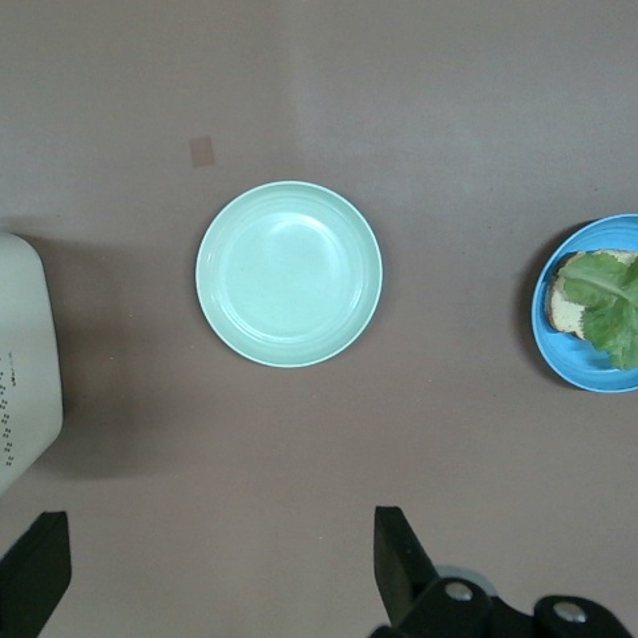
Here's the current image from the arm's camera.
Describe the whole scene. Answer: A mint-green plate sits on a plain greyish-brown surface, with a blue plate holding bread and a green leaf at the right edge. Part of a white object with rounded corners shows at the left edge. The black gripper parts are visible along the bottom.
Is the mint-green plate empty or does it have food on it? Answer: The mint-green plate is empty.
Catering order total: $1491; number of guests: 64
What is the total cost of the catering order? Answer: $1491
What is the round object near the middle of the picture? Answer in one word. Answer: Plate
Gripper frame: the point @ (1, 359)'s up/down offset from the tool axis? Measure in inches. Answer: up: 0.3 inches
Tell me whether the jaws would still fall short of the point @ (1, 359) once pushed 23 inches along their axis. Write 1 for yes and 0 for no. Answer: 0
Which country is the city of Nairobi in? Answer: Kenya
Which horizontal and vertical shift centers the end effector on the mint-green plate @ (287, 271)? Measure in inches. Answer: right: 1.7 inches, up: 3.3 inches
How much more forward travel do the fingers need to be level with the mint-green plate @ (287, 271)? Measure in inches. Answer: roughly 16.2 inches
